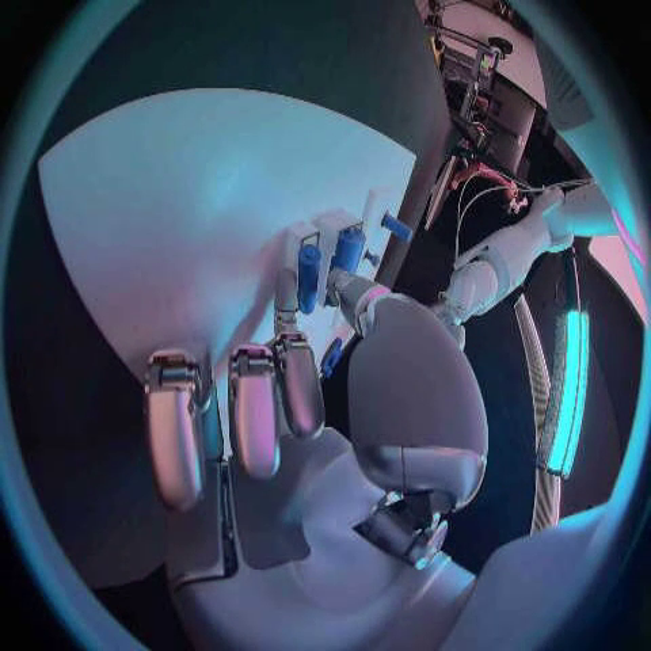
Query: Give me the range from the camera to the surface at 168,301.
Result: 2.8 inches.
Query: Give me the range from the camera to the surface at 202,292.
Result: 3.4 inches.
Query: Give me the range from the camera to the surface at 275,281.
Result: 5.1 inches.
Query: Give me the range from the camera to the surface at 389,189.
Result: 8.5 inches.
